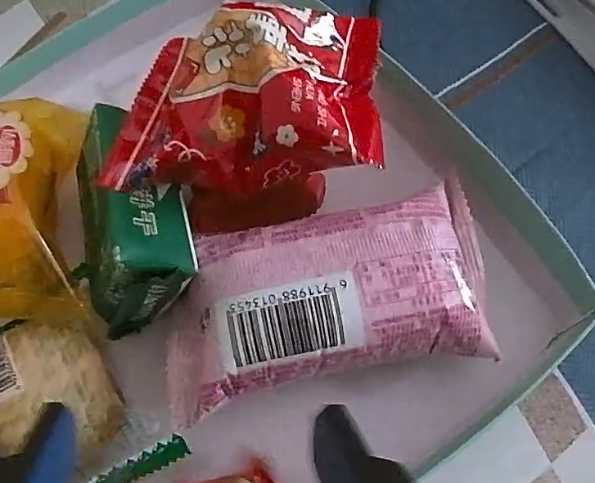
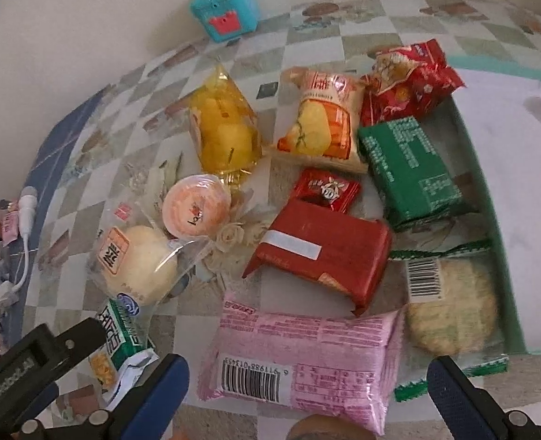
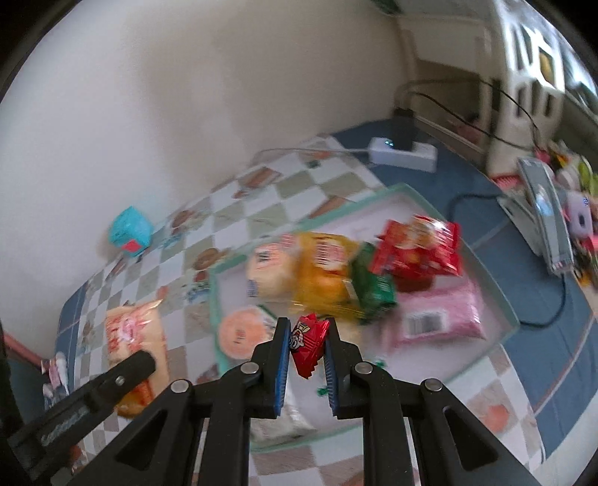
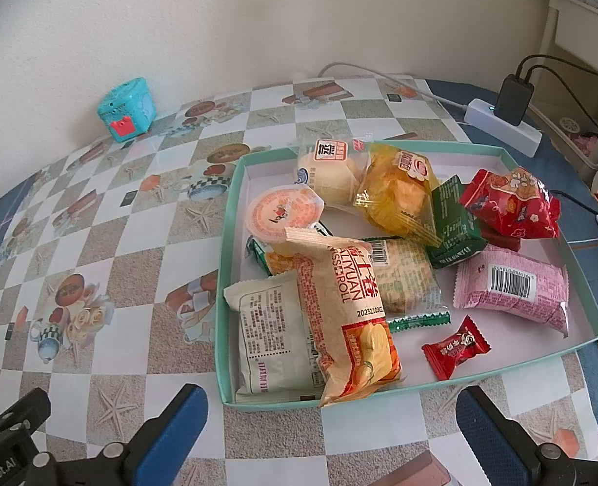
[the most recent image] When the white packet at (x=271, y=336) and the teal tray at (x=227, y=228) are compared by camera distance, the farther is the teal tray.
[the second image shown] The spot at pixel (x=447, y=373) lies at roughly 0.072 meters from the camera.
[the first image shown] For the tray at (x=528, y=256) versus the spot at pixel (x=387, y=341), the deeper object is the tray at (x=528, y=256).
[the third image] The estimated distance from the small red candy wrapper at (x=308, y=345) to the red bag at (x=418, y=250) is 0.138 meters.
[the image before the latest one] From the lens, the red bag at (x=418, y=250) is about 0.185 meters away.
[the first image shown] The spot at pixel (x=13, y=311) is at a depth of 0.139 meters.
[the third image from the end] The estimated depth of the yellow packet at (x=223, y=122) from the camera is 0.197 meters.
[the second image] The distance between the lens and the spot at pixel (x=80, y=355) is 0.120 meters.
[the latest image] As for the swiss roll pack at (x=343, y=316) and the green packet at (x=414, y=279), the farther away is the green packet.
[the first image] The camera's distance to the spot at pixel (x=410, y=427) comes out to 0.157 meters.
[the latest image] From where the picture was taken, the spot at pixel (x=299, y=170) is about 0.235 meters away.
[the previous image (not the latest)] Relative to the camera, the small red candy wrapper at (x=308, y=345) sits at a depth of 0.105 meters.
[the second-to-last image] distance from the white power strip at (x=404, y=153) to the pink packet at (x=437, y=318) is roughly 0.277 meters
